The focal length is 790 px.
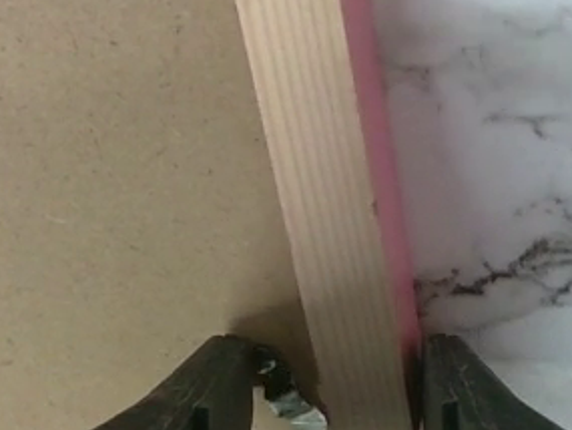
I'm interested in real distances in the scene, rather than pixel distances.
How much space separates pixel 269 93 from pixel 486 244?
1.85 inches

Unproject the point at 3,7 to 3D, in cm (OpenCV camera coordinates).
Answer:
(-5.0, -3.7, 14.8)

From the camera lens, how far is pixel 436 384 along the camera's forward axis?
0.370 ft

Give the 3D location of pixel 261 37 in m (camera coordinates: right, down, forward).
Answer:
(-0.004, -0.028, 0.129)

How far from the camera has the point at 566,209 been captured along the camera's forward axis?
0.134 meters

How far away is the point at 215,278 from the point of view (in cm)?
15.8

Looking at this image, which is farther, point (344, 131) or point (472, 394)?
point (344, 131)

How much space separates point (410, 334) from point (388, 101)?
0.043 metres

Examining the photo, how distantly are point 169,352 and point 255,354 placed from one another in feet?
0.078

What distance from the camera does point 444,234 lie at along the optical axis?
0.466 feet

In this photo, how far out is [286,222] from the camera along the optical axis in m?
0.149

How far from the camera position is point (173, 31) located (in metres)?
0.141

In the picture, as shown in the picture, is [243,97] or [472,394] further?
[243,97]

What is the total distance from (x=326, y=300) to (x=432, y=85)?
42 millimetres

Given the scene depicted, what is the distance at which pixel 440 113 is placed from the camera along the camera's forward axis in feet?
0.438

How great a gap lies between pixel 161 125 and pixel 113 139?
0.010 metres

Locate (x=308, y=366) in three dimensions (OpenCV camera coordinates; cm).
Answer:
(0.5, 3.1, 16.1)

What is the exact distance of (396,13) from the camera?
12.9 cm

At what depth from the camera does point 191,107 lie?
146 millimetres

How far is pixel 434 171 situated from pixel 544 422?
5.5 centimetres

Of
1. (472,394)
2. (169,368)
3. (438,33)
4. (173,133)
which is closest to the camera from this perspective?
(472,394)

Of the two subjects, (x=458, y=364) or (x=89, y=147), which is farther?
(x=89, y=147)

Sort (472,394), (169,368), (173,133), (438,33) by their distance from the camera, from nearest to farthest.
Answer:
(472,394) → (438,33) → (173,133) → (169,368)
